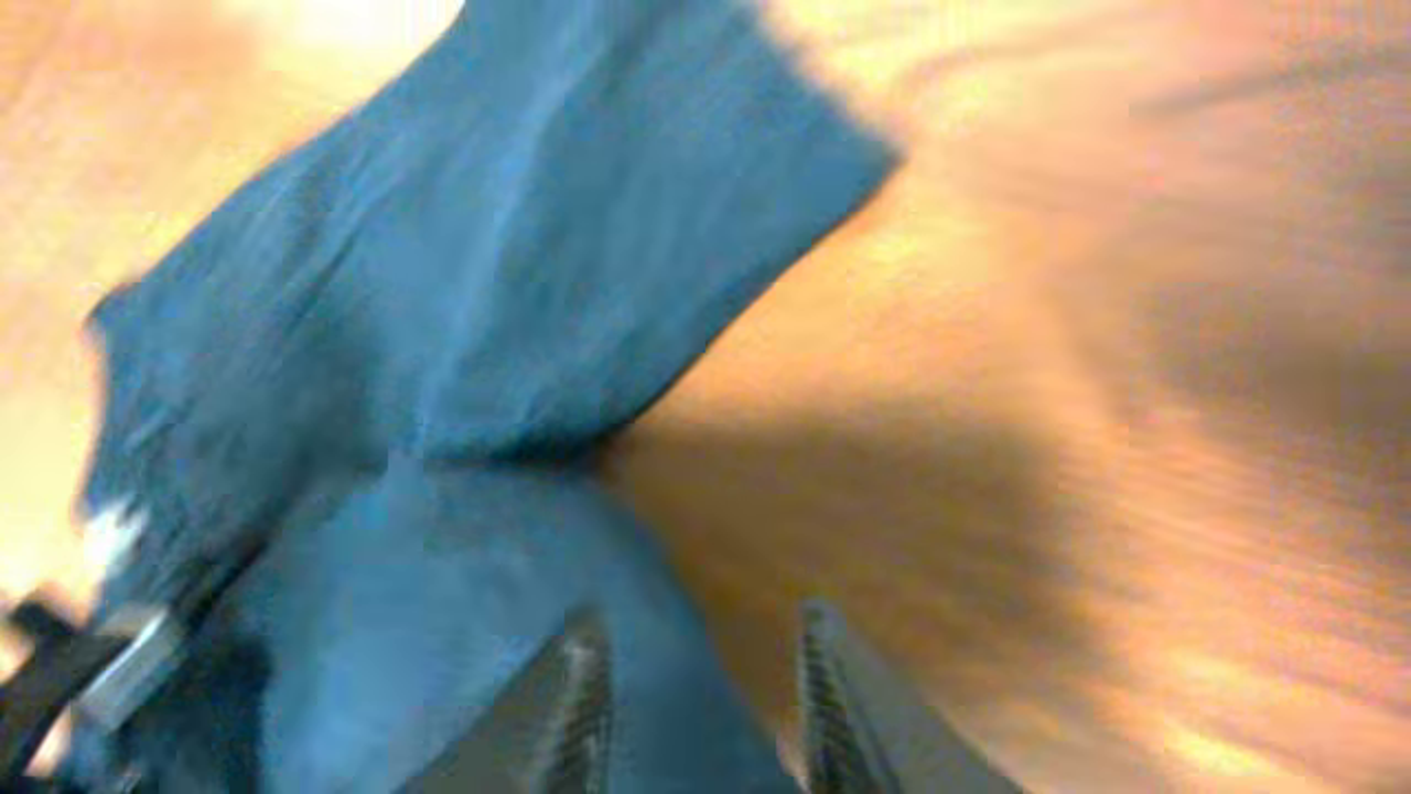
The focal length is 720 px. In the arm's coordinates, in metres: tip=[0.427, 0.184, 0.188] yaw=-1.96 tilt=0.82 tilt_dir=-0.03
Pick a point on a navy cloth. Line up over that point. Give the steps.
Navy cloth: at (508, 331)
Spot straight below the gripper: (886, 643)
Error right in the picture ≈ -0.178 m
Error up in the picture ≈ 0.151 m
Picture right, in the arm's axes = (cos(yaw), sin(yaw)) = (cos(-1.96), sin(-1.96)) = (-0.379, -0.925)
Picture up, in the arm's axes = (-sin(yaw), cos(yaw)) = (0.925, -0.379)
Move = error right × picture right + error up × picture up = -0.178 × (-0.379, -0.925) + 0.151 × (0.925, -0.379) = (0.207, 0.107) m
Goal = tip + move = (0.427, 0.184) + (0.207, 0.107) = (0.634, 0.291) m
Length of the move = √(0.207² + 0.107²) = 0.233 m
Lined up to begin with (within 0.02 m)? 0.233 ≥ 0.02, so no
